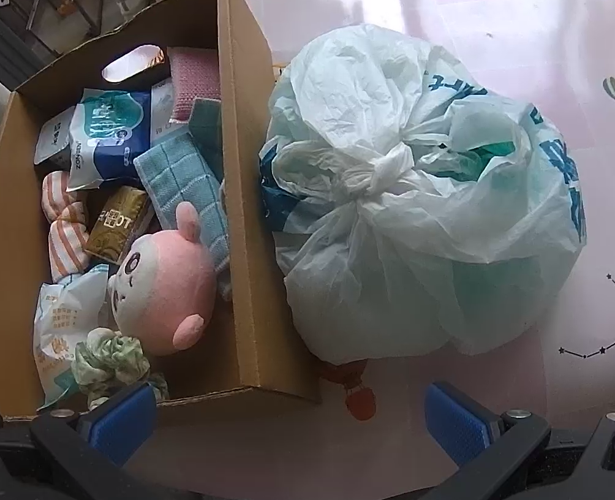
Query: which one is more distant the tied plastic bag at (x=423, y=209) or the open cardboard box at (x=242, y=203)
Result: the open cardboard box
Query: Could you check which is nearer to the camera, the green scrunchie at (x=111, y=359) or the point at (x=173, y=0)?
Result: the green scrunchie at (x=111, y=359)
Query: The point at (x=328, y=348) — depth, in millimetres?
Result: 264 mm
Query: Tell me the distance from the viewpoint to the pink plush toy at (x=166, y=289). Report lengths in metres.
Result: 0.301 m
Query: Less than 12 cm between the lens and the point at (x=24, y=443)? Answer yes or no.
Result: yes
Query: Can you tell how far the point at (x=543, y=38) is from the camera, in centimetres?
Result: 36.4 cm
